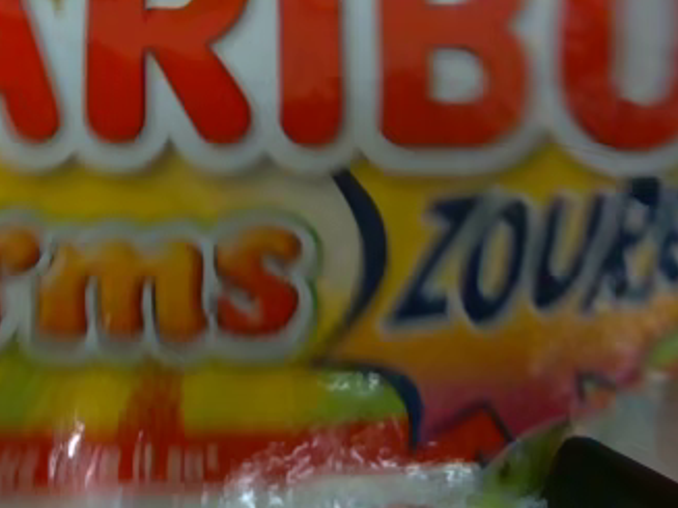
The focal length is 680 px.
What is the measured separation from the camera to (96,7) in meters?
0.063

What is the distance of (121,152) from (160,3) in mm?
15

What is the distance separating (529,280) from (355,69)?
0.102 ft

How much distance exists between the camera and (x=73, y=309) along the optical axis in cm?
7.0

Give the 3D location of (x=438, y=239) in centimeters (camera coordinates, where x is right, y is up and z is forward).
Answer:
(1.0, 0.2, 7.6)

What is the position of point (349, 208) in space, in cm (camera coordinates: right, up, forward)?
(0.1, 0.5, 7.2)

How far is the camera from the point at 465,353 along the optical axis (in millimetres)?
81

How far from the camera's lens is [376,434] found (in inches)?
3.27

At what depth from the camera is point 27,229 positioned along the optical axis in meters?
0.066

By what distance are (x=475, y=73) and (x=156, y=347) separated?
0.147ft

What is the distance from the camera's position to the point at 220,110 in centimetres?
6.7

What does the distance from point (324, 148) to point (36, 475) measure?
0.173 ft

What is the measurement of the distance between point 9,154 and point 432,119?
0.044 m

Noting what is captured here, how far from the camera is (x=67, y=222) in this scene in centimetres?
6.7

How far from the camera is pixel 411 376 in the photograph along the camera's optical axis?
8.1 centimetres

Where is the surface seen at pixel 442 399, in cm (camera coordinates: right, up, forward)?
(1.2, -1.7, 8.3)

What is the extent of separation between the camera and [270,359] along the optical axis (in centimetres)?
7.7
